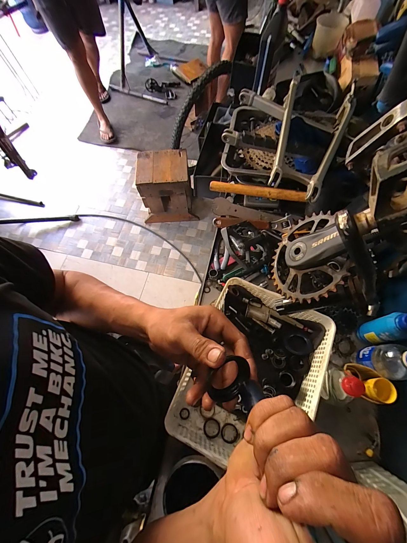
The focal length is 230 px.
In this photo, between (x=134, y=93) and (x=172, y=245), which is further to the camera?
(x=134, y=93)

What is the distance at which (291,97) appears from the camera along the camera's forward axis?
0.589 metres

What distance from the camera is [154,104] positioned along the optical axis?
210.3cm

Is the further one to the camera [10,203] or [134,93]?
[134,93]

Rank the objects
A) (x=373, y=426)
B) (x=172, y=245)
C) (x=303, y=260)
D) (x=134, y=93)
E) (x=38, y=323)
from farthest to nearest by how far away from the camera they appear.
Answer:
(x=134, y=93) → (x=172, y=245) → (x=373, y=426) → (x=303, y=260) → (x=38, y=323)

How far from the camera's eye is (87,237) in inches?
64.08

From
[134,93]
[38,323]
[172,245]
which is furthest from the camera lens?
[134,93]

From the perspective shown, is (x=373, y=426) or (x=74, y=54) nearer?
(x=373, y=426)

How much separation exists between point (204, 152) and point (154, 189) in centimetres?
45.2

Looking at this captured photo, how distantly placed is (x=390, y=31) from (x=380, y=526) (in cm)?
74.6

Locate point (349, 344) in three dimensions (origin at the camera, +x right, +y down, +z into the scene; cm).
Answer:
(33.8, 16.9, 53.6)

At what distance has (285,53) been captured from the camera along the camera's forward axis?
2.968 feet

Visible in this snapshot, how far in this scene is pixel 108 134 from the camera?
1.927m

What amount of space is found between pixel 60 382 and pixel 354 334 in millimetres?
589

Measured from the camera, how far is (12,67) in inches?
73.34

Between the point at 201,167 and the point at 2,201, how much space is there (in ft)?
5.416

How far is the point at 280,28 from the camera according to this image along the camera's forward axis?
67.4cm

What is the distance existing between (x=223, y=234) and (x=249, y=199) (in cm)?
19.9

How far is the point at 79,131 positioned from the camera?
6.433ft

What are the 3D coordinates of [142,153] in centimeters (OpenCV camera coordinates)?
(-36.8, -71.3, 139.8)

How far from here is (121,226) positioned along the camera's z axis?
1.660 m

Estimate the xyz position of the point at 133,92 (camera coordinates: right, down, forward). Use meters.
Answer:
(-0.655, -1.669, 2.149)

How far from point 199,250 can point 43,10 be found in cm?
173.9
